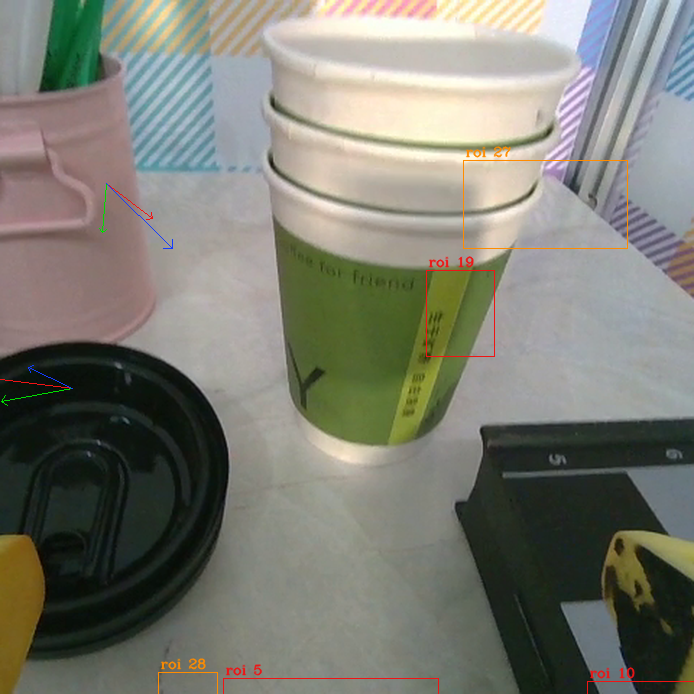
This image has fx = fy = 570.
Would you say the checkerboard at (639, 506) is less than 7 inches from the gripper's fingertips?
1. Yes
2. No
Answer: 1
